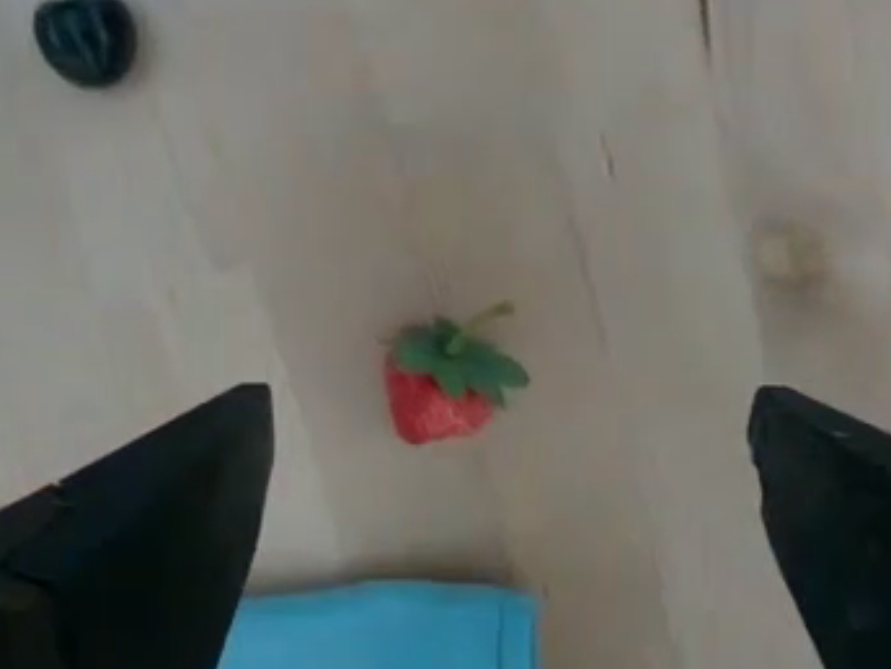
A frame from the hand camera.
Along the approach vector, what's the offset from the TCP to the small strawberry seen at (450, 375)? 0.105 m.
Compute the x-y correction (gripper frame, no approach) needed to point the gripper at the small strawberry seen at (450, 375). 0.007 m left and 0.046 m down.
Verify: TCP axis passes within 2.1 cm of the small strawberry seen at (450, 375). Nope.
